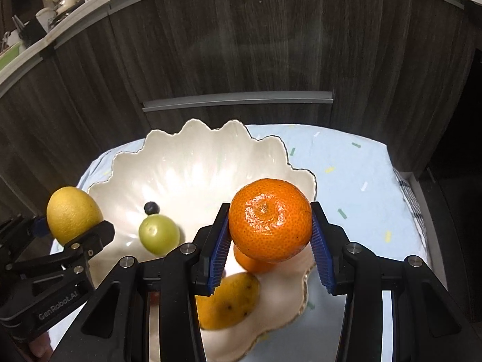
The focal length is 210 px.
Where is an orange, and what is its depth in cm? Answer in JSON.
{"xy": [269, 213], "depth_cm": 9.4}
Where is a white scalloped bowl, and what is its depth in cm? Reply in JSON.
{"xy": [193, 170], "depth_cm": 27.5}
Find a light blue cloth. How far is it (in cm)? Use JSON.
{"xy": [359, 195], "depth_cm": 25.2}
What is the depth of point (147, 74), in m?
0.506
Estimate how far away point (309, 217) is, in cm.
9.8
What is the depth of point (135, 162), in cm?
25.4
